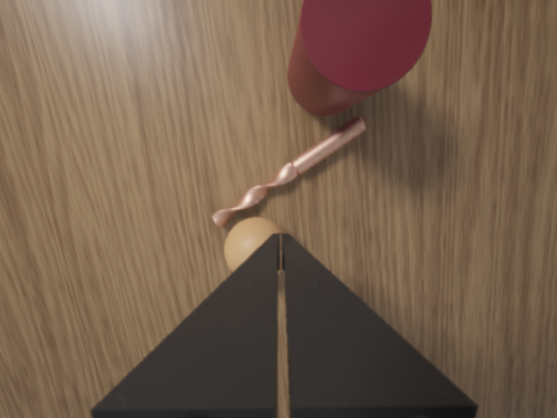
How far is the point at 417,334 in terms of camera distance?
223mm

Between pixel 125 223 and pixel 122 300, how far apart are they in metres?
0.061

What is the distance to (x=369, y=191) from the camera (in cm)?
19.7

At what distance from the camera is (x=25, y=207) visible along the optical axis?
19.1 cm

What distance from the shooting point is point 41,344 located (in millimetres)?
214

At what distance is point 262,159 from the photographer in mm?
190

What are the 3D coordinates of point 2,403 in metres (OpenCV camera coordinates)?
(-0.227, 0.160, 0.225)

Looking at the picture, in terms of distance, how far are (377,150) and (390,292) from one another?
111 millimetres

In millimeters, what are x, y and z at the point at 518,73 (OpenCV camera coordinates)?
(162, -91, 183)

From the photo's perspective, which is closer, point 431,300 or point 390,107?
point 390,107

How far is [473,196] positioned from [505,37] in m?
0.106

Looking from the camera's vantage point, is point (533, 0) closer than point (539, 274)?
Yes

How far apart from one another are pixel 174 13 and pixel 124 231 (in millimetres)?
148

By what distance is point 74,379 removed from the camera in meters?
0.222

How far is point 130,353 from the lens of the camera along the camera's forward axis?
0.717 ft

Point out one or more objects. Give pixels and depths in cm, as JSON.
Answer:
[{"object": "cylinder", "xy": [355, 48], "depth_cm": 10.5}, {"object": "ball", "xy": [249, 240], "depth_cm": 16.1}]

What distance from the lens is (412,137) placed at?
19.0 centimetres
